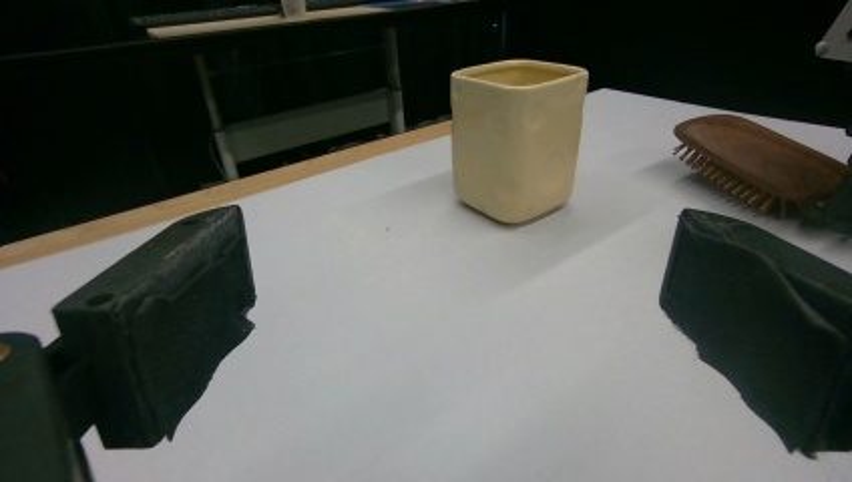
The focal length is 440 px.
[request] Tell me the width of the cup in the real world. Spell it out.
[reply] One hundred millimetres
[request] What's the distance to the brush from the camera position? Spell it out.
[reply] Three hundred forty-nine millimetres
